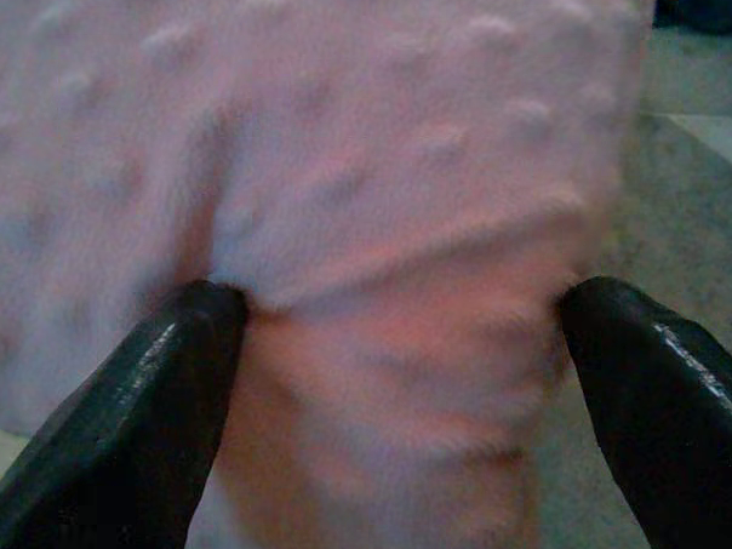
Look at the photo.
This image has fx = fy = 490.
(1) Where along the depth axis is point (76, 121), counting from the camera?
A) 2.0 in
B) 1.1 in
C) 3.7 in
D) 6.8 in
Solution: C) 3.7 in
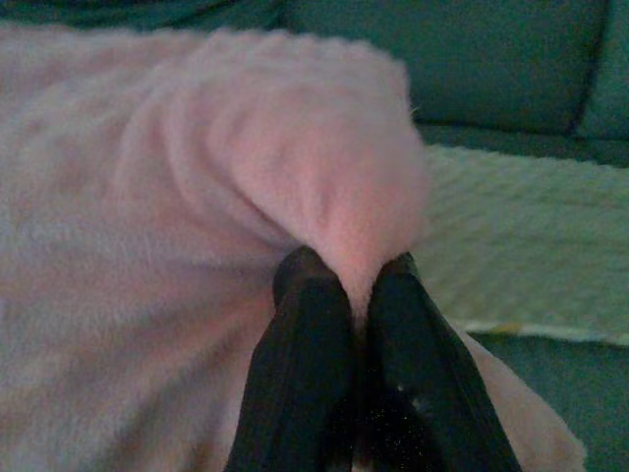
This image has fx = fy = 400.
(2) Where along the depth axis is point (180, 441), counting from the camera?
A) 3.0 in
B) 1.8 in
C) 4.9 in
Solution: A) 3.0 in
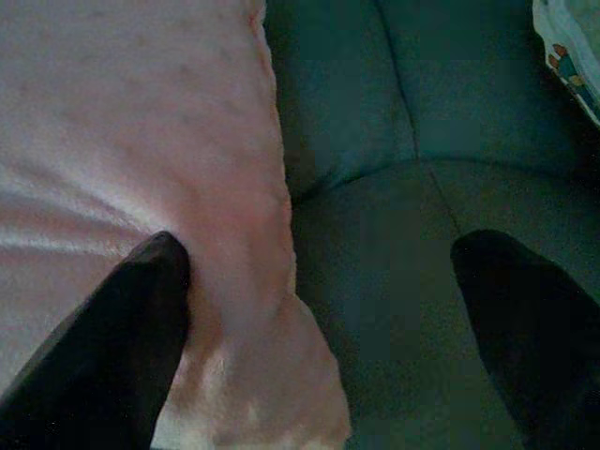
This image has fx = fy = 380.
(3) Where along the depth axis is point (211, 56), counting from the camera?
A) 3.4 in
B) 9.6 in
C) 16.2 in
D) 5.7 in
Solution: D) 5.7 in
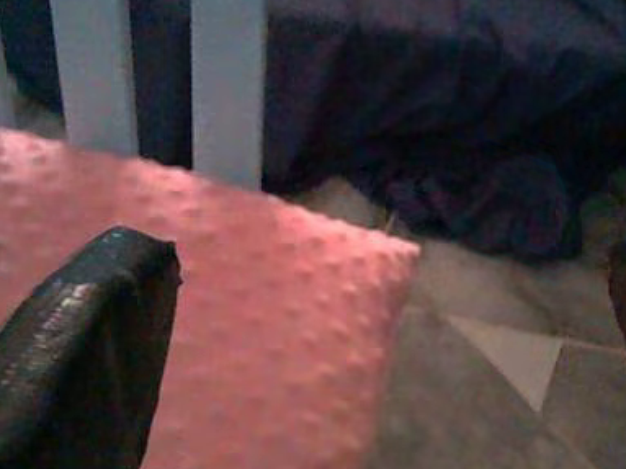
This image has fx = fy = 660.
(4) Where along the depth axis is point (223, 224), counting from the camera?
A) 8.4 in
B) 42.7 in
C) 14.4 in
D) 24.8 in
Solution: C) 14.4 in
